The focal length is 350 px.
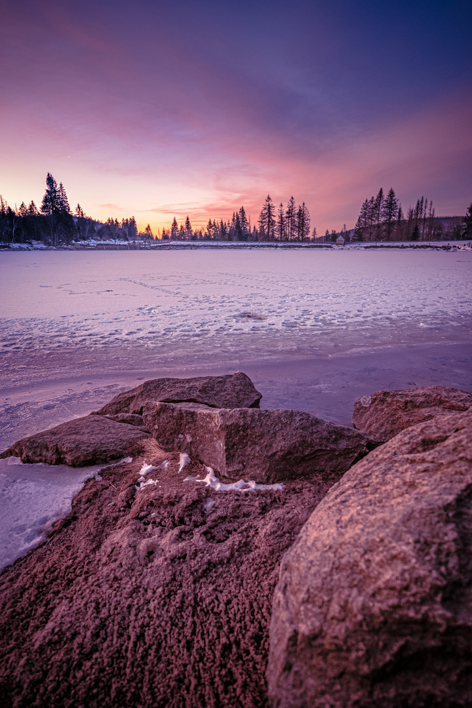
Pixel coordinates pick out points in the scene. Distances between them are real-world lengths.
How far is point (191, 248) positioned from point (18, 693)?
2535 inches

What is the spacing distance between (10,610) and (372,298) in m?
10.4

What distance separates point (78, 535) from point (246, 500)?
3.01 ft

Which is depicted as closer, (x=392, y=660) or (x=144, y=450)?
(x=392, y=660)

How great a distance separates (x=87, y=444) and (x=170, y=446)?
61cm

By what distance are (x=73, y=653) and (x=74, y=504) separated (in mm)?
1016

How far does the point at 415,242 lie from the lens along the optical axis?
186 ft

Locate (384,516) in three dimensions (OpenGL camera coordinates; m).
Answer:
(0.49, -0.53, -1.14)

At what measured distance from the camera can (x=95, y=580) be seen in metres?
1.49

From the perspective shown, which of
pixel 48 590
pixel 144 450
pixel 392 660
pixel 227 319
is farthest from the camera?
pixel 227 319

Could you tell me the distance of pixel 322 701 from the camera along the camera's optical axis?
845mm

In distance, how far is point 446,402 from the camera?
8.62ft

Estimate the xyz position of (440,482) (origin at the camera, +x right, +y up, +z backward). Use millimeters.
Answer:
(696, -438, -1186)

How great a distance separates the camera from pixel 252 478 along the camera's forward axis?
7.39ft

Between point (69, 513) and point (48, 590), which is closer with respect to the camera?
point (48, 590)

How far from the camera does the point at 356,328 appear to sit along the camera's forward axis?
690cm

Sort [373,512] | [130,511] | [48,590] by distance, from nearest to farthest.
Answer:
[373,512], [48,590], [130,511]

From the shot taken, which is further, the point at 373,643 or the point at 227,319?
the point at 227,319

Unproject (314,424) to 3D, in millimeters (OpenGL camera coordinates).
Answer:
(537, -483, -2391)

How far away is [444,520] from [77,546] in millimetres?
1668

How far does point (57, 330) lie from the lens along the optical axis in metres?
6.89

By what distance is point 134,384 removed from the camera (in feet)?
14.5

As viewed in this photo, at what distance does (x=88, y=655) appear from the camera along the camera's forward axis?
1210 mm
